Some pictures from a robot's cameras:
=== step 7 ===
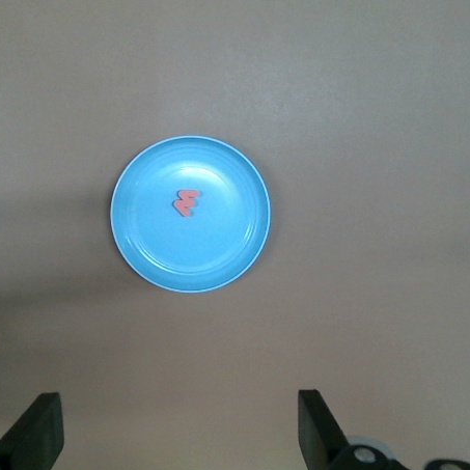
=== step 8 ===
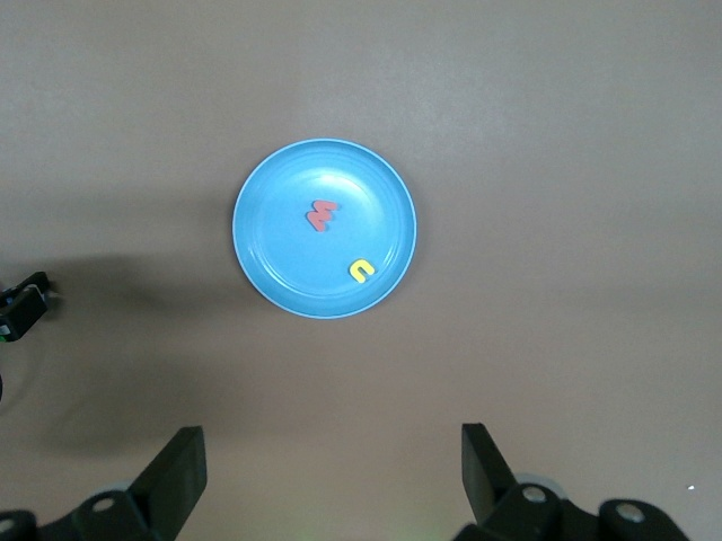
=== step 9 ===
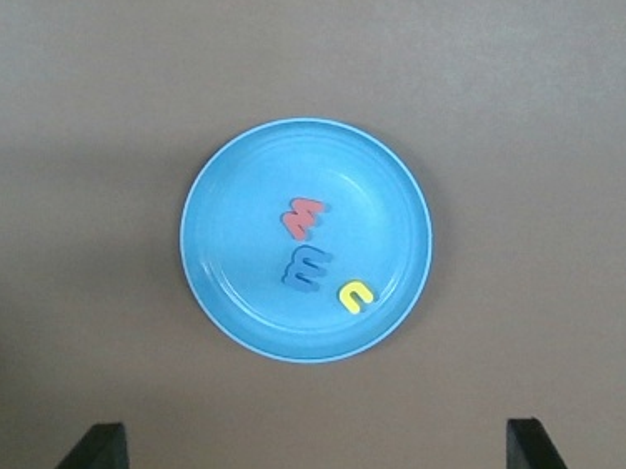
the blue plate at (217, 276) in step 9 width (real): 7.9 inches.
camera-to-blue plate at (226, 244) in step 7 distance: 20.8 inches.
